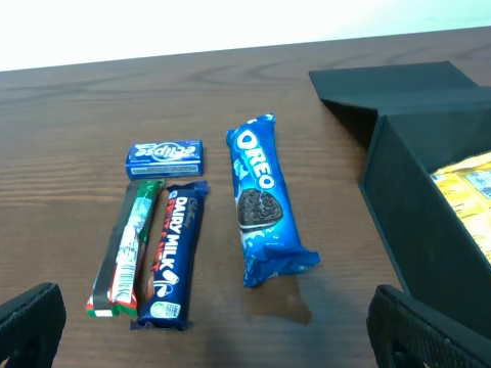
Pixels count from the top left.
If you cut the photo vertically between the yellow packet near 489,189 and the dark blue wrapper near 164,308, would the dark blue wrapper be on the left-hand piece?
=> yes
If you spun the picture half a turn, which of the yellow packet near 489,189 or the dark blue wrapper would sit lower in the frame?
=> the yellow packet
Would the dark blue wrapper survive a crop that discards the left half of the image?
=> no
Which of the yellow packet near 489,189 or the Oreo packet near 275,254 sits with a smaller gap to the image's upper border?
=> the yellow packet
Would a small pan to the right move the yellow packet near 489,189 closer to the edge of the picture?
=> no
